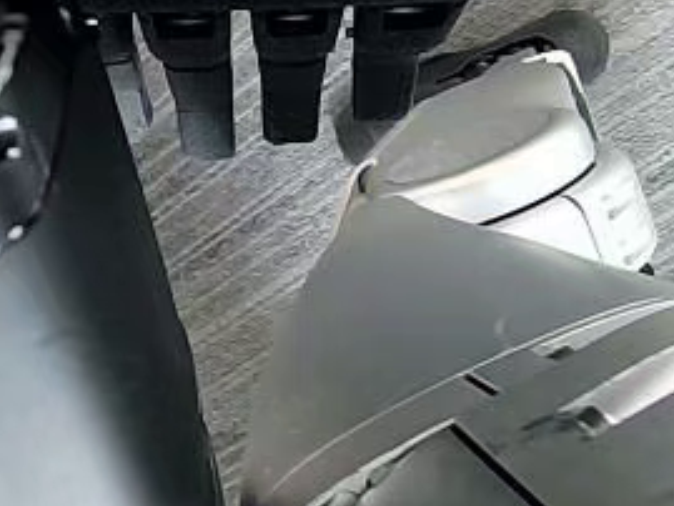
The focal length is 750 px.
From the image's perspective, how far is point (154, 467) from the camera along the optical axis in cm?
7.8

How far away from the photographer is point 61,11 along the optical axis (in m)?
0.061

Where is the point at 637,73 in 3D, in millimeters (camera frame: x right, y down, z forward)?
(208, -129, 583)

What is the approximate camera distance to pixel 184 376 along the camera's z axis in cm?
8.2

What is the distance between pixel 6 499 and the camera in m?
0.070

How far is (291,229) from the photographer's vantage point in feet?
2.057

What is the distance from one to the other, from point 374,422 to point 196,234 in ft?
1.740

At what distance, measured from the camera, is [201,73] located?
14.4 cm

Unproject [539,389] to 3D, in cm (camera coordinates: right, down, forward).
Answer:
(2.9, 2.0, 12.3)

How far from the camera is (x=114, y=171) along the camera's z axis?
68 millimetres

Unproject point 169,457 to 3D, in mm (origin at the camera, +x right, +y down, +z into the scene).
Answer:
(-18, 22, 80)

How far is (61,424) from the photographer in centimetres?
6.9

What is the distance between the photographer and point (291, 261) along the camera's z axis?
2.088 ft
